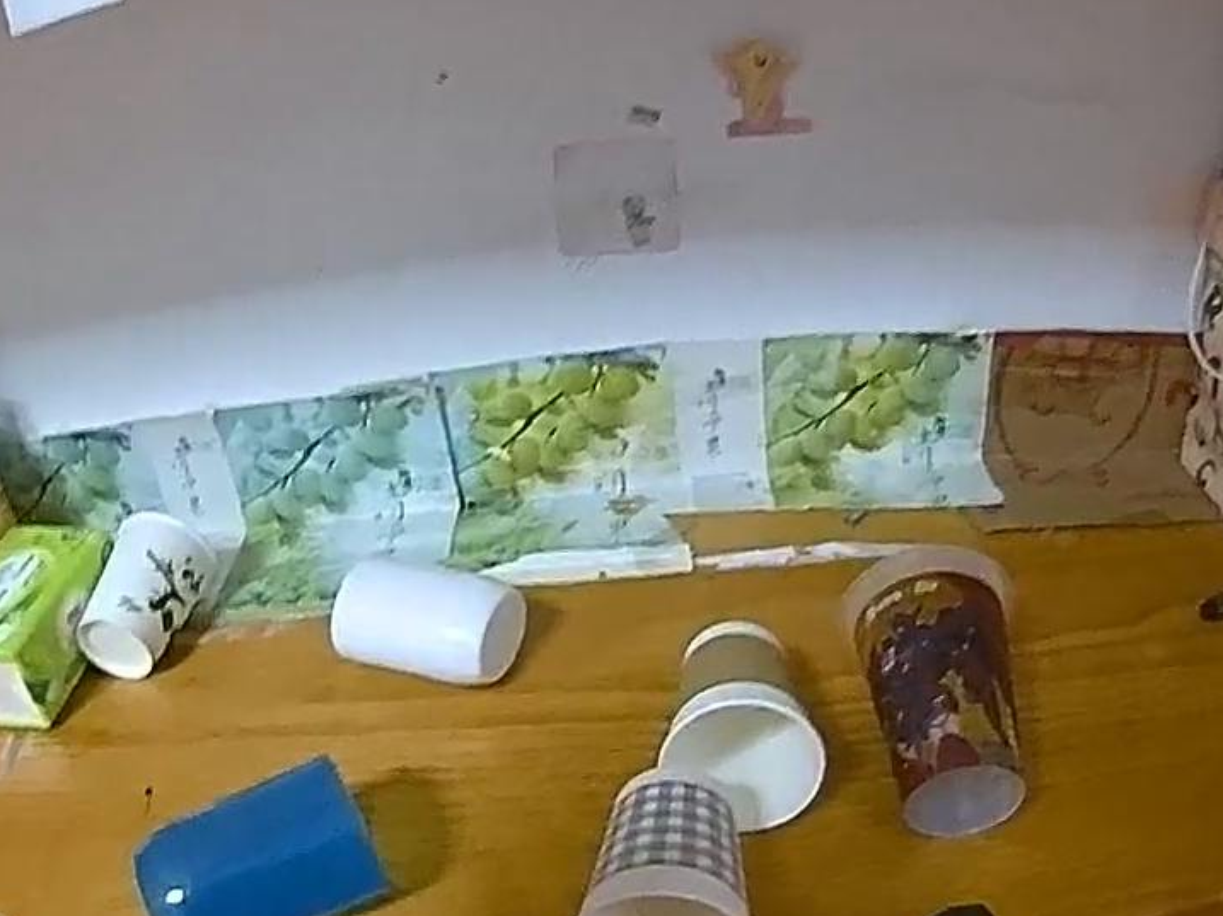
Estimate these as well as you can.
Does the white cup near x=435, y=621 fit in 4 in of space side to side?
Yes.

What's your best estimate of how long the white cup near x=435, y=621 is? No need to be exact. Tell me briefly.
4 in or so.

